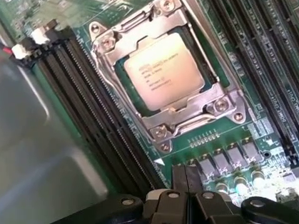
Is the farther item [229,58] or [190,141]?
[190,141]

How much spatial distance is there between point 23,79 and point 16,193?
82 mm

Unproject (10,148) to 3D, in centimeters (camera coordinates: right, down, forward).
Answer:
(-8.5, 2.2, 17.7)

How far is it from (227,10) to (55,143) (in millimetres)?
149

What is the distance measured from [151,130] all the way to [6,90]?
101 mm

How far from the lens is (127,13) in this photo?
17.8 cm

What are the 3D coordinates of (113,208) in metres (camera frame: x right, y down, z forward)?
(-0.012, 0.034, 0.101)

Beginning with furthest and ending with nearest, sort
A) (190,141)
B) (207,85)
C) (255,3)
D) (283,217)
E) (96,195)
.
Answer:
(96,195), (190,141), (207,85), (255,3), (283,217)

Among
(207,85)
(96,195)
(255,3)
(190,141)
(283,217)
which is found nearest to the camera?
(283,217)

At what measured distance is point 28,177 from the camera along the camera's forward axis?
0.180m

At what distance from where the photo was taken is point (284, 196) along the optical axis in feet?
0.624

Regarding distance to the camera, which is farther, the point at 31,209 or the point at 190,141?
the point at 190,141

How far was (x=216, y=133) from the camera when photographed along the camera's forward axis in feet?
0.617

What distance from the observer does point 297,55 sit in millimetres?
154

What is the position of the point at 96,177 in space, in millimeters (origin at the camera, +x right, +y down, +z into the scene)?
(-42, 52, 231)

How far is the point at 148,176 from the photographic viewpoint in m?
0.215

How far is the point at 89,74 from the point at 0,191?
89 mm

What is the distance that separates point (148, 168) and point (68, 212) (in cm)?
6.3

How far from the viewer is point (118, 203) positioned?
105mm

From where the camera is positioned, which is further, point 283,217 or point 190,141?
point 190,141

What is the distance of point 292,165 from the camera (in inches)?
6.47

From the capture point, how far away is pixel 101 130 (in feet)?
0.693

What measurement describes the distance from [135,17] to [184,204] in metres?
0.116
